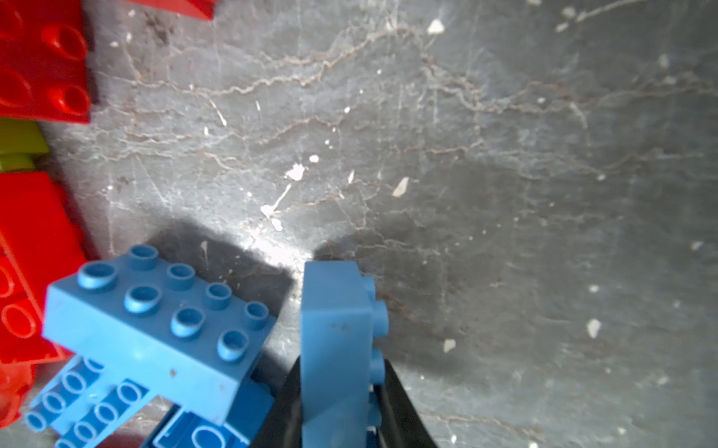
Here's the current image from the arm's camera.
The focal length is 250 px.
Operator: If the photo were flipped horizontally, which side would the blue lego at (x=88, y=400) be on, left or right?
Robot: right
Operator: Would the blue lego at (x=88, y=400) appear on the left or right if this photo were shown unmirrored?
Robot: left
Operator: Scanning the photo bottom row first and moving up, which gets encountered earlier, the studs-up blue brick at (x=133, y=313) or the blue lego at (x=88, y=400)?
Robot: the blue lego
